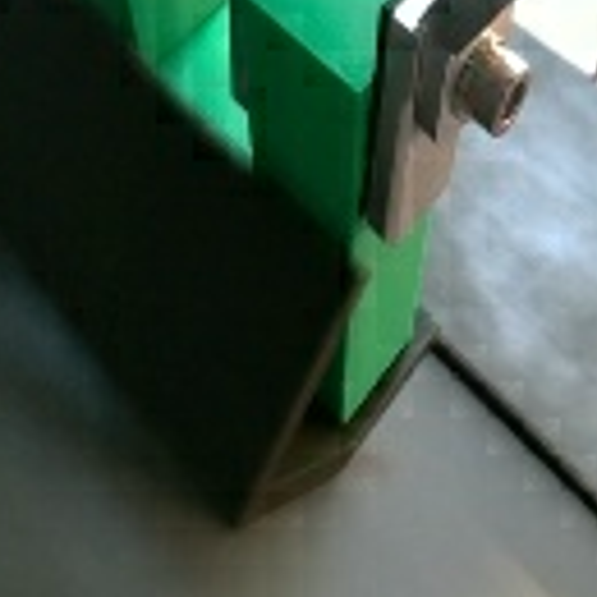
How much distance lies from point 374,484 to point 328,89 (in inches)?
4.40

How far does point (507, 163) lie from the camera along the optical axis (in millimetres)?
423

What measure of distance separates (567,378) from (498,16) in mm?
283

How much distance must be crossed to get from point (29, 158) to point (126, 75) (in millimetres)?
33

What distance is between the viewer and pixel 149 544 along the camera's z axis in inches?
5.13

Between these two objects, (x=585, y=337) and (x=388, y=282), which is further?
(x=585, y=337)

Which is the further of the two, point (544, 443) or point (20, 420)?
point (544, 443)

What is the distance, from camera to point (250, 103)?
0.458 ft

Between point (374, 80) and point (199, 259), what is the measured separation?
0.175 ft

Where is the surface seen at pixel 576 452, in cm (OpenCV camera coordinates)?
(13.2, 5.5, 34.3)

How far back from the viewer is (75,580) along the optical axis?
113mm

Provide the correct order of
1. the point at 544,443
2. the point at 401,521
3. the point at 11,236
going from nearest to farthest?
the point at 11,236, the point at 401,521, the point at 544,443

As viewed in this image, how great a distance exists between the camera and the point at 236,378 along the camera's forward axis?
5.92 inches

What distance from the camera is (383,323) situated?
182mm

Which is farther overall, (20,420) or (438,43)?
(20,420)

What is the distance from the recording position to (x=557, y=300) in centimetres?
38.1

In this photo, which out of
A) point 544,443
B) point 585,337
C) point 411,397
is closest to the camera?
point 411,397

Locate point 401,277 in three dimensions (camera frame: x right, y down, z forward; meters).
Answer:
(0.025, -0.004, 0.174)

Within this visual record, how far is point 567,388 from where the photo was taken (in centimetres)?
35.8

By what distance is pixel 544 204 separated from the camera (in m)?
0.410

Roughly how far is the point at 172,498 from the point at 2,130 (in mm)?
87

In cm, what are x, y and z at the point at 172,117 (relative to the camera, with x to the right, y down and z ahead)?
(-2.8, -3.0, 15.7)

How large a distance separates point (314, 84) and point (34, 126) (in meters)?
0.085
